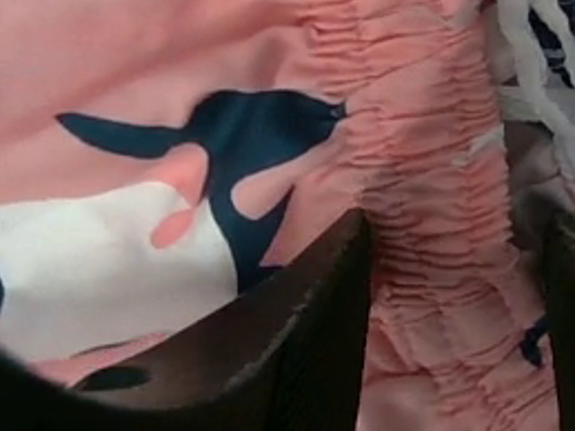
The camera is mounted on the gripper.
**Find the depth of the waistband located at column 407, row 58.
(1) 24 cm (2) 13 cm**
2

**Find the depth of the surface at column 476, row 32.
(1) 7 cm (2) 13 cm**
2

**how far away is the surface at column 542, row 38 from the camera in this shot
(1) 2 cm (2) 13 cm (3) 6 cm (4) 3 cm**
2

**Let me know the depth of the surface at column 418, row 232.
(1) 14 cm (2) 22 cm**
1

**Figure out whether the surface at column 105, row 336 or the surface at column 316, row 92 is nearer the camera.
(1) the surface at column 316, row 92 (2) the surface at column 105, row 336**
1

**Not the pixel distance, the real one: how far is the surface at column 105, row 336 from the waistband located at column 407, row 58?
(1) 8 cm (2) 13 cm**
1

